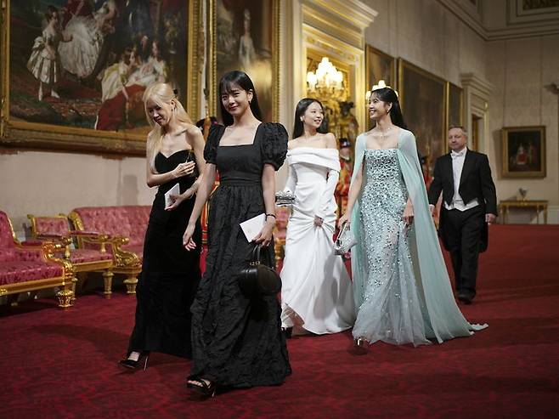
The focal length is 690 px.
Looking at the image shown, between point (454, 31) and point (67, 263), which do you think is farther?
point (454, 31)

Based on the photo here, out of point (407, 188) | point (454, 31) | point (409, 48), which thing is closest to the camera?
point (407, 188)

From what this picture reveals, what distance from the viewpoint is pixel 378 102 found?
17.1 ft

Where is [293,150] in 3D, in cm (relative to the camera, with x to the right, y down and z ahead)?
(12, -49, 578)

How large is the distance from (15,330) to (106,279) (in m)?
1.98

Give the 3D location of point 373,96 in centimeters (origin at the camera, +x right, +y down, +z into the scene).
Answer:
(72, -86, 527)

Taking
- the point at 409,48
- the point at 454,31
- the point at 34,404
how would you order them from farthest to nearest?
the point at 454,31, the point at 409,48, the point at 34,404

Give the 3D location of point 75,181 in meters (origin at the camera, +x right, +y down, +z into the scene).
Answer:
(-2.41, -0.33, 8.12)

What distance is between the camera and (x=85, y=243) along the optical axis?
25.8 ft

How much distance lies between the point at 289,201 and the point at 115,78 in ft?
12.4

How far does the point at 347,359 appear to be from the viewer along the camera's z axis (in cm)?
457

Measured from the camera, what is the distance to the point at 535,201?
23875 mm

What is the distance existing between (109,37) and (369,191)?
4541mm

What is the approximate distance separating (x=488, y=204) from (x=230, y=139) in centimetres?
391

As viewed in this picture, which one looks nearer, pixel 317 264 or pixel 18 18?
pixel 317 264

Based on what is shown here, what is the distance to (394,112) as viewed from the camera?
5.29 meters

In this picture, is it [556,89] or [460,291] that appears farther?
[556,89]

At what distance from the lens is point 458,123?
22391mm

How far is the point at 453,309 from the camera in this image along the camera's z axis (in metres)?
5.29

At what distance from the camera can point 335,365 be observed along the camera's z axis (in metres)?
4.42

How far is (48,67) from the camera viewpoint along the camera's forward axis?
24.6ft

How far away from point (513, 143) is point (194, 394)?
2313cm

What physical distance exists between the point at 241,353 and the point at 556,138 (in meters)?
22.9
